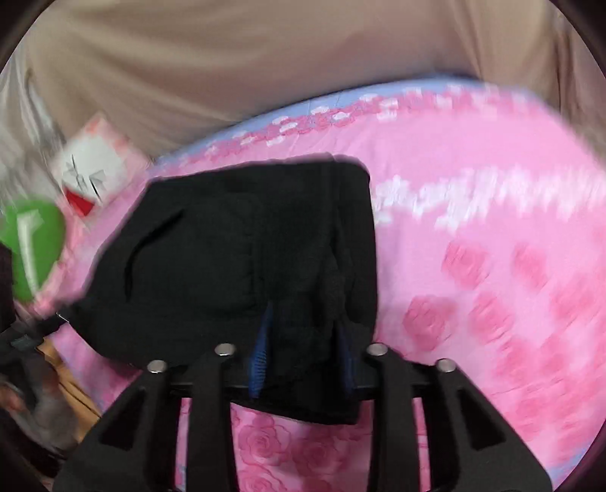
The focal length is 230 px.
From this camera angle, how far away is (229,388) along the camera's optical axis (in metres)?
0.063

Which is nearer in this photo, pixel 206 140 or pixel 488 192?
pixel 488 192

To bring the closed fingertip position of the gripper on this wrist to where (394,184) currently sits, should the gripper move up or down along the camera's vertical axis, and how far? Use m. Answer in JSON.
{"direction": "up", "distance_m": 0.097}

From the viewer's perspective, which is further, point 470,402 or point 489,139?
point 489,139

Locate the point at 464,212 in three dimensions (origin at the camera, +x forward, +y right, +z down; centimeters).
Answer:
(16.3, 13.9, -2.9)

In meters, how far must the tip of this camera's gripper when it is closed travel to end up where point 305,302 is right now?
0.005

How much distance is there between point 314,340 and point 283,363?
2.0 cm

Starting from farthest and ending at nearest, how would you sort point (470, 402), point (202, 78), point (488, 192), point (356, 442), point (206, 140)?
point (206, 140)
point (202, 78)
point (488, 192)
point (356, 442)
point (470, 402)

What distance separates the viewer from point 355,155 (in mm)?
271

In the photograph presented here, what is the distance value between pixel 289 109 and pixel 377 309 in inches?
20.29

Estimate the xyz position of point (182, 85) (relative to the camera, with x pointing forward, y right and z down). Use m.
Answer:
(0.423, -0.301, -0.404)

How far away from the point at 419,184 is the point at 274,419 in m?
0.230

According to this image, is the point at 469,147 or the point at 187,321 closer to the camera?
the point at 187,321

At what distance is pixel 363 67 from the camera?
381 mm

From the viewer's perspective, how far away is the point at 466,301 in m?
0.120

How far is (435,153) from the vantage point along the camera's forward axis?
226 millimetres

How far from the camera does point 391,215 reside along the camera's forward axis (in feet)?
0.617

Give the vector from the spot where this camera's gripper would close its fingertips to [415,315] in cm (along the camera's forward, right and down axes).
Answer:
(0.0, 7.0, 0.7)

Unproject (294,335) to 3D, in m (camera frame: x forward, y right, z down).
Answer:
(0.117, -0.005, 0.047)

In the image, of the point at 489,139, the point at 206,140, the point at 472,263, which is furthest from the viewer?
the point at 206,140

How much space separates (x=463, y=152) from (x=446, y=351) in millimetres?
229

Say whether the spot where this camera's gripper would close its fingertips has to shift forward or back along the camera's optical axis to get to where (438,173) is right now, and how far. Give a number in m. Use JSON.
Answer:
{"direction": "forward", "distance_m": 0.074}

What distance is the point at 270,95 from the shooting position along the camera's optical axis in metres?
0.468

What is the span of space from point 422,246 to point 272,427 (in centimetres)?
16.2

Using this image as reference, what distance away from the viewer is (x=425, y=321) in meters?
0.124

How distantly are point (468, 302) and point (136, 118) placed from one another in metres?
0.882

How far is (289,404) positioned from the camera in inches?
3.90
